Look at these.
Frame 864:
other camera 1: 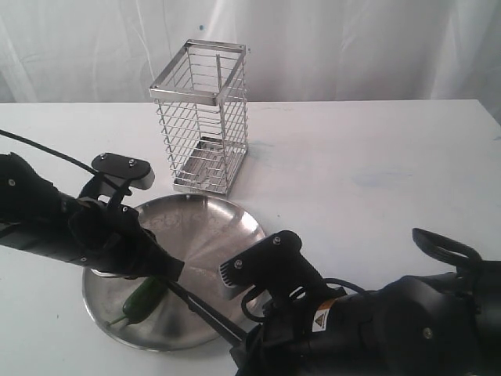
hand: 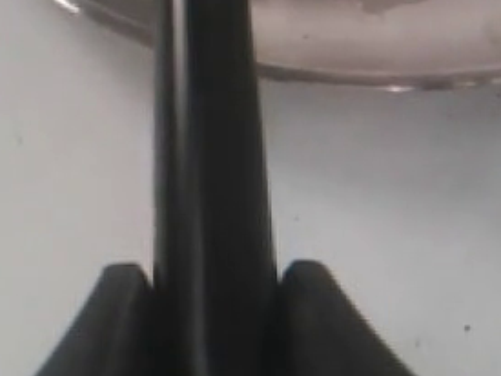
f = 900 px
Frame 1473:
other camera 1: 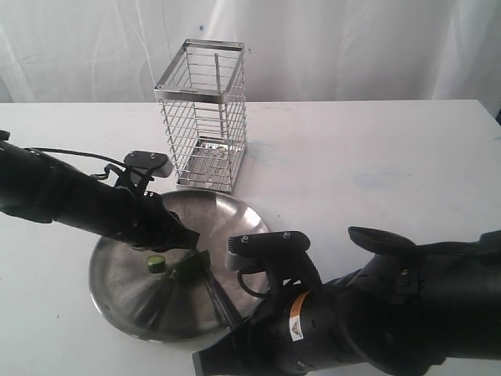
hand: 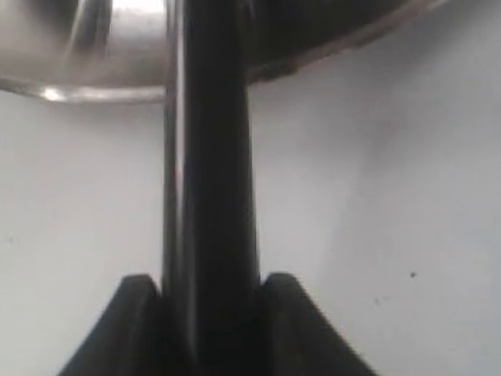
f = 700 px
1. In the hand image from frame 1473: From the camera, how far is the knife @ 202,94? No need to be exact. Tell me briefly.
The distance from the camera to the knife @ 202,94 is 12cm.
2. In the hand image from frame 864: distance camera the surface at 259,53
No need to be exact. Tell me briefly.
Along the camera's viewing axis, the surface at 259,53 is 19cm out.
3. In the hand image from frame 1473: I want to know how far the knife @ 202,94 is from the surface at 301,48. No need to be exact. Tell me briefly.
Measured point to point, the knife @ 202,94 and the surface at 301,48 are 5cm apart.
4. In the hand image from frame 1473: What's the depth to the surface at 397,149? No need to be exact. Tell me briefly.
The z-distance from the camera to the surface at 397,149 is 17cm.
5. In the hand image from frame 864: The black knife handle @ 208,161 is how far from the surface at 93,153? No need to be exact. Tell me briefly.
The straight-line distance between the surface at 93,153 and the black knife handle @ 208,161 is 8cm.
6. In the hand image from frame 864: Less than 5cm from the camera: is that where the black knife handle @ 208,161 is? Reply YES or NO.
NO.
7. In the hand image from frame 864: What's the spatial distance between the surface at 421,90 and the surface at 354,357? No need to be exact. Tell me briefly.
The 3D distance between the surface at 421,90 and the surface at 354,357 comes to 10cm.
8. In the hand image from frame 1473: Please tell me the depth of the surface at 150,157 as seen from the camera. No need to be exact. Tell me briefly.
The surface at 150,157 appears at a camera distance of 18cm.
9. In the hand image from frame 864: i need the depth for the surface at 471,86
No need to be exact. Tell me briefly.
The surface at 471,86 sits 18cm from the camera.
